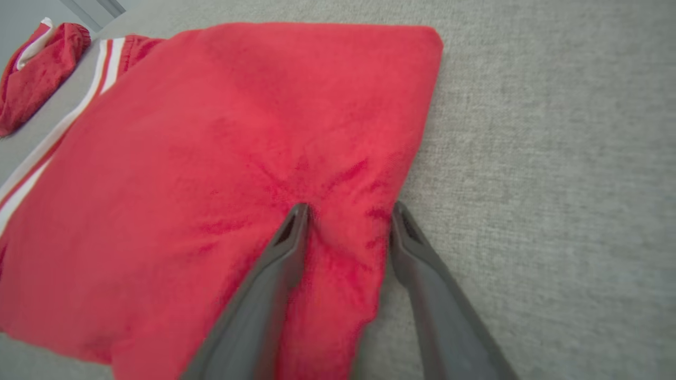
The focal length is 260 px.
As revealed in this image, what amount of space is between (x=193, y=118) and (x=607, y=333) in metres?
0.18

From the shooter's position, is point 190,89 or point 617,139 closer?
point 617,139

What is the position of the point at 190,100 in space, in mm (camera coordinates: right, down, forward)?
(-82, -49, 143)

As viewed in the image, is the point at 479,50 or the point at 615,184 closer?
the point at 615,184

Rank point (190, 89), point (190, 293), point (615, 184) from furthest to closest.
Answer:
point (190, 89), point (190, 293), point (615, 184)

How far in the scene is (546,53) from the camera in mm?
102

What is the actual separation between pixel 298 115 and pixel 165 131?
7.7 cm

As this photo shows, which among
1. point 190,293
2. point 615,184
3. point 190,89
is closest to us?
point 615,184

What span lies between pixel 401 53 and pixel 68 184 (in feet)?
0.66

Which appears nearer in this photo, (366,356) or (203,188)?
(366,356)

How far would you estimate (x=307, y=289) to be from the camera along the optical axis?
0.307ft

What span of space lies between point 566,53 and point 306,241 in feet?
0.41

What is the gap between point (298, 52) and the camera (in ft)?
0.40

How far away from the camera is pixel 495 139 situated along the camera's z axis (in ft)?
0.31

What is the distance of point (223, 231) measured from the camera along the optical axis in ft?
0.36

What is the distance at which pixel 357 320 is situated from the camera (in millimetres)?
84

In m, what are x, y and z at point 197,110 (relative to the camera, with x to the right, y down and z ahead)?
(-0.075, -0.042, 0.137)

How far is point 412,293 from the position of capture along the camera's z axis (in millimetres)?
75

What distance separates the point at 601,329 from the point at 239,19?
256 millimetres

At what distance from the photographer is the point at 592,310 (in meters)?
0.07

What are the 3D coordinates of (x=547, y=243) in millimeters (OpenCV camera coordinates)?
(63, 16, 77)

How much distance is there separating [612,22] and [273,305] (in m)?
0.17

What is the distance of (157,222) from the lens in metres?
0.12
